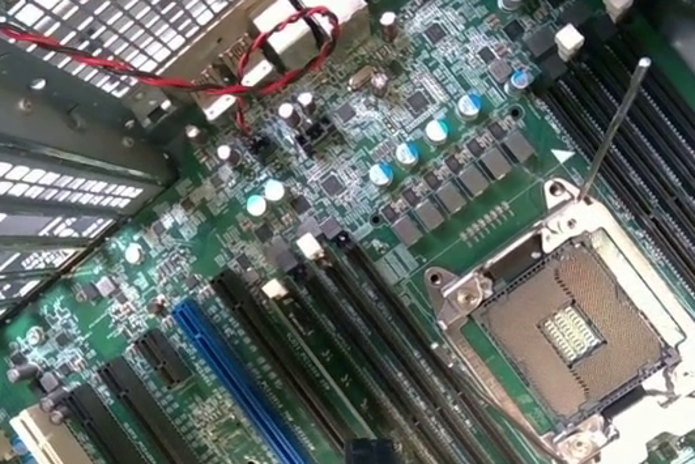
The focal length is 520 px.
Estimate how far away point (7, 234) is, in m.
0.164
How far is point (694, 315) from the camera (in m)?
0.192
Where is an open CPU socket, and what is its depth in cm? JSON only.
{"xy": [571, 332], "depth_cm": 19.7}
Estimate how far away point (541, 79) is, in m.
0.183
